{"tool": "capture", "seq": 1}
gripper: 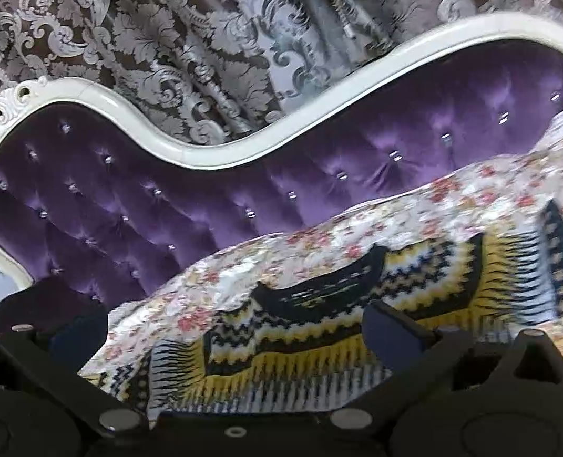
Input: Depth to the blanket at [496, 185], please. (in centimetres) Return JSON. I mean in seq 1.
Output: {"result_cm": 46}
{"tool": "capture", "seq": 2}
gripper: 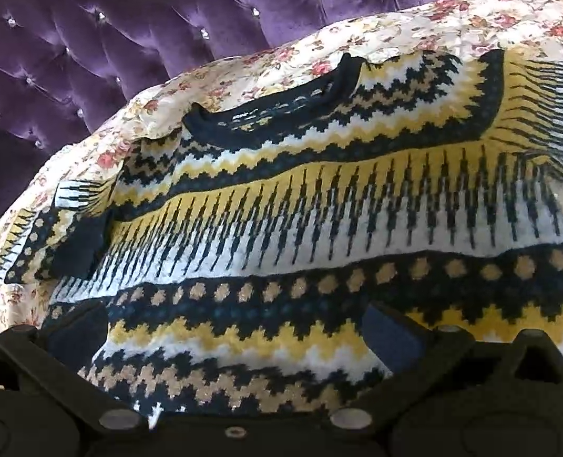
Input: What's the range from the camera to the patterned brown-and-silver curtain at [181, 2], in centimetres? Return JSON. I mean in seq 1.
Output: {"result_cm": 53}
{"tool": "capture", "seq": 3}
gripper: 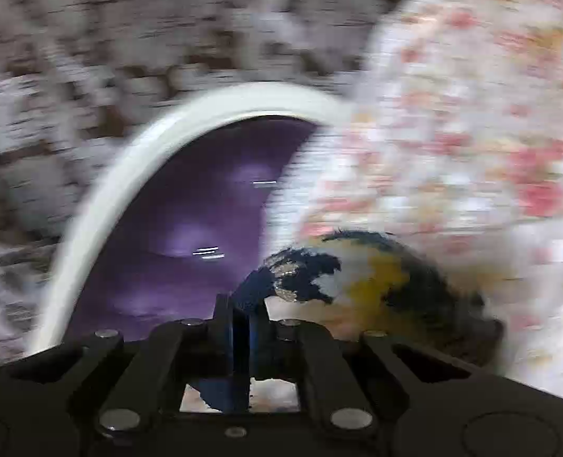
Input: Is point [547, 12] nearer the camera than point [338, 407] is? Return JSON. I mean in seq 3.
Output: {"result": false}
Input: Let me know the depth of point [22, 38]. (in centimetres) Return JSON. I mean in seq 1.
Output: {"result_cm": 63}
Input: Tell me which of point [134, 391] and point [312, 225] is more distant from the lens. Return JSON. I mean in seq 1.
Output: {"result": "point [312, 225]"}
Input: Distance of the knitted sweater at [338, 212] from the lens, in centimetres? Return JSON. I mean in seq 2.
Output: {"result_cm": 22}
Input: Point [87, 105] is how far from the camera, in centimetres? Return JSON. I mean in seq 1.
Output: {"result_cm": 69}
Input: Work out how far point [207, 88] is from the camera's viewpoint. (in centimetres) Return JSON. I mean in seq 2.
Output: {"result_cm": 45}
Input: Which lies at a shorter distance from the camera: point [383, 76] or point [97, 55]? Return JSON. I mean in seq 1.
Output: {"result": "point [383, 76]"}
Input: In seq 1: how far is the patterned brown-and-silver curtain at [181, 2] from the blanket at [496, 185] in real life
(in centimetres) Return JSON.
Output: {"result_cm": 53}
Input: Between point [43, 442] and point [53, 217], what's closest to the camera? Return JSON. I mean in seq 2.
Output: {"result": "point [43, 442]"}
